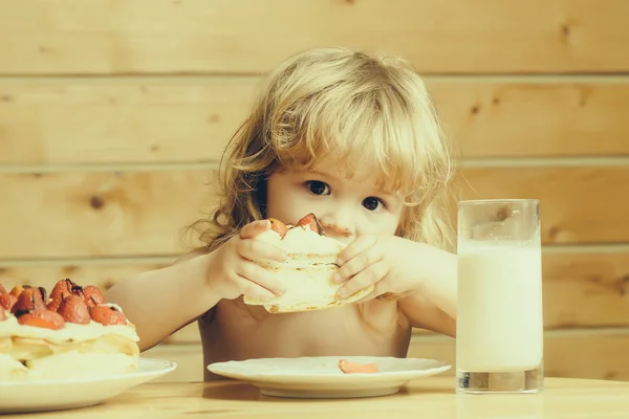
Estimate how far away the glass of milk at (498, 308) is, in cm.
106.7
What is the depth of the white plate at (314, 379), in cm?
106.1
